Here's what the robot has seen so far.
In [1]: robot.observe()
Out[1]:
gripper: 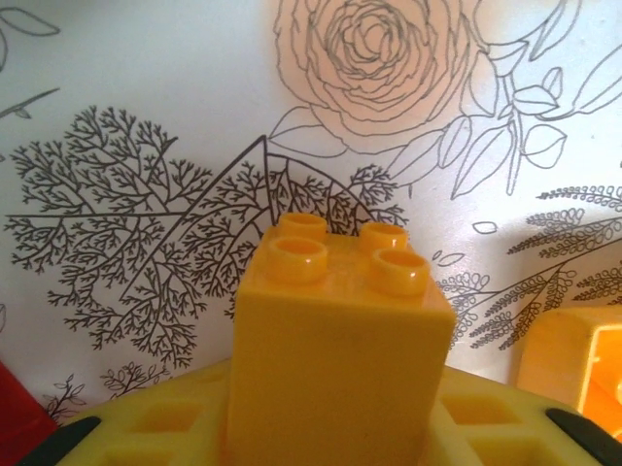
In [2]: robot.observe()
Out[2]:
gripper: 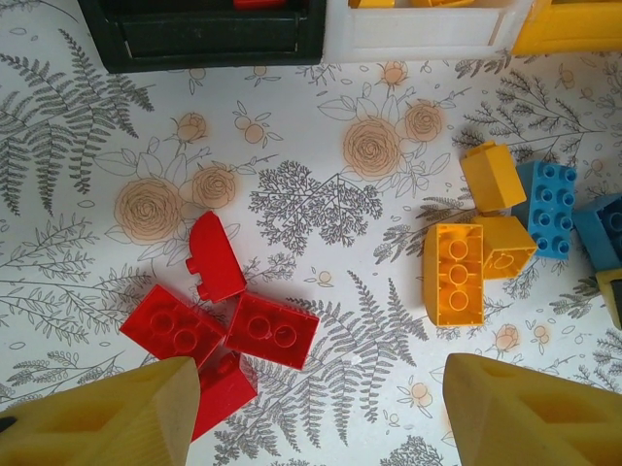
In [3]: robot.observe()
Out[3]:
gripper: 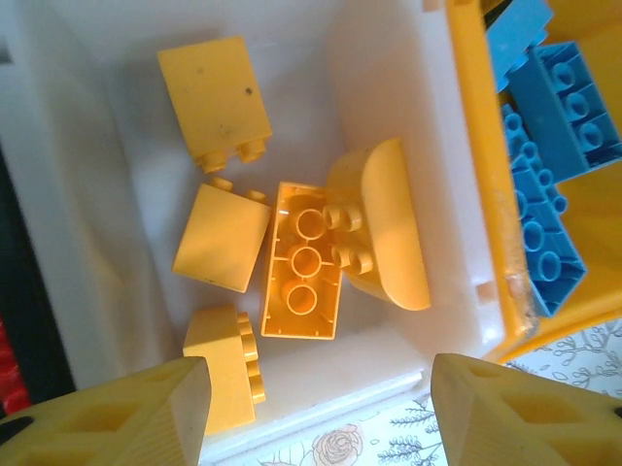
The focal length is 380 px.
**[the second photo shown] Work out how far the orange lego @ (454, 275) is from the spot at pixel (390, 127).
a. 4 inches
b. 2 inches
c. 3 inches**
a

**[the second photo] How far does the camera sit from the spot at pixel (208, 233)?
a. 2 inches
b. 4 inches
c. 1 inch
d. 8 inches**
d

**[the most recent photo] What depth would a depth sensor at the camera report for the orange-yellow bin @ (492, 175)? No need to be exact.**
4 inches

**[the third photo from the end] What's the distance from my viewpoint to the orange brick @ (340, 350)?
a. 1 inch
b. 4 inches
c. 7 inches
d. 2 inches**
d

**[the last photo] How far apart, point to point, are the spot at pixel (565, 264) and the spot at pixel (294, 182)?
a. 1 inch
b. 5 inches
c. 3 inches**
b

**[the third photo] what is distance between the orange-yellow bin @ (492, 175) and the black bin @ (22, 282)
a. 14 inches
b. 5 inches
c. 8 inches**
b

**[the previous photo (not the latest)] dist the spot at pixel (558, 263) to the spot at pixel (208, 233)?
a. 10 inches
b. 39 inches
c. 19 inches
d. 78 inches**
a

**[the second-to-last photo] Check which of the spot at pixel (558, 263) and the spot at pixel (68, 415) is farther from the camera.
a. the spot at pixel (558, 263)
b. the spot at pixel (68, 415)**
a

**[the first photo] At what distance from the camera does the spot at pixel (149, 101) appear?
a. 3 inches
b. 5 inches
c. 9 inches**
a

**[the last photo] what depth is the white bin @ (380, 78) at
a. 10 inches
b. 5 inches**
b

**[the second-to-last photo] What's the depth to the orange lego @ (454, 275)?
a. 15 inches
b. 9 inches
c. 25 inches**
b

